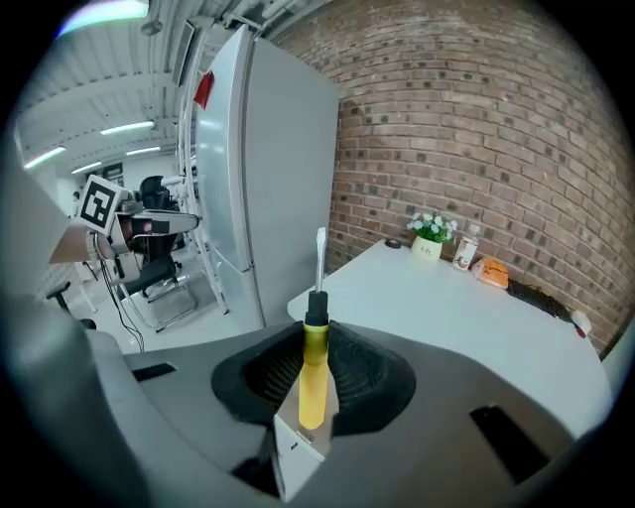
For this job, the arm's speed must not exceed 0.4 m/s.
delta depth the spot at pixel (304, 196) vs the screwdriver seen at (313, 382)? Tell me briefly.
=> Looks like 21.3 in.
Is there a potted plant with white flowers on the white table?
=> Yes, a potted plant with white flowers stands on the white table.
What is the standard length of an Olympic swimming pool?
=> 50 metres
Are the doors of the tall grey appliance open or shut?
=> Shut
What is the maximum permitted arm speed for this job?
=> 0.4 m/s
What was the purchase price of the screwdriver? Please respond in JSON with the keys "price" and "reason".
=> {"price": null, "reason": "The price cannot be determined from the photo."}
